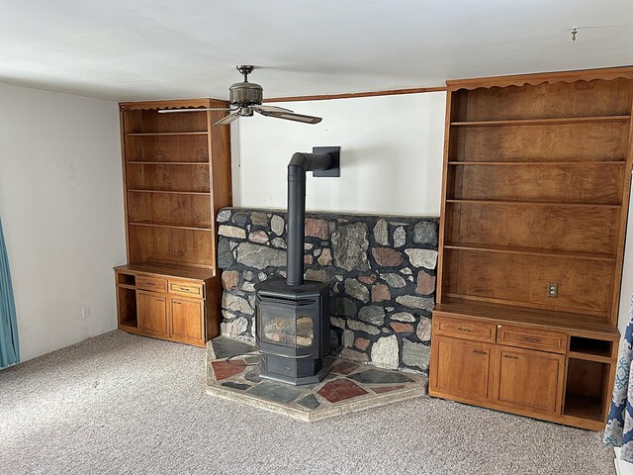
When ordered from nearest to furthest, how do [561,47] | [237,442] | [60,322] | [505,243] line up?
[561,47] → [237,442] → [505,243] → [60,322]

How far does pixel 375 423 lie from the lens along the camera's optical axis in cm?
346

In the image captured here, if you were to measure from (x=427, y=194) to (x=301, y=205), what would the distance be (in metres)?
1.13

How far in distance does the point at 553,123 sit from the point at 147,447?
376 cm

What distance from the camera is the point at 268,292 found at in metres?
3.95

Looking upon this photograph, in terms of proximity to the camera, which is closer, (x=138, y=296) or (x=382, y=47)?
(x=382, y=47)

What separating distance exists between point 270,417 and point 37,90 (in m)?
3.60

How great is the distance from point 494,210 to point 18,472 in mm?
3867

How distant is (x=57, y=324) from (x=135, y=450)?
218 cm

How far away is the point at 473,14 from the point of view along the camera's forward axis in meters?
2.00

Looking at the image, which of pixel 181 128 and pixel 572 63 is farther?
pixel 181 128

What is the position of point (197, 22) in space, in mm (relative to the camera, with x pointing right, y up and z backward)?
(-543, 980, -2135)

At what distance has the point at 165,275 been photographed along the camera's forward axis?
4.90 m

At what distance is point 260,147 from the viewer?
483 centimetres

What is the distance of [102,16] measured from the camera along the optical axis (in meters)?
2.06

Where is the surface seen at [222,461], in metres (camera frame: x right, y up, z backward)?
(-0.60, -1.43, -3.00)

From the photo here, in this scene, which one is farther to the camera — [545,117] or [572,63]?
[545,117]

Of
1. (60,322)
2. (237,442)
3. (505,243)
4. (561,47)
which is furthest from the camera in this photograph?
(60,322)

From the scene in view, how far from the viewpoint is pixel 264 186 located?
192 inches

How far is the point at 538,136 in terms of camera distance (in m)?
3.73

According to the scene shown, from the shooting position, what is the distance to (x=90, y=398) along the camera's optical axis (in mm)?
3785

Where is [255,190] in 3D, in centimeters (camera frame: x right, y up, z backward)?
(-64, 49, -493)

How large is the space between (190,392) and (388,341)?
176cm
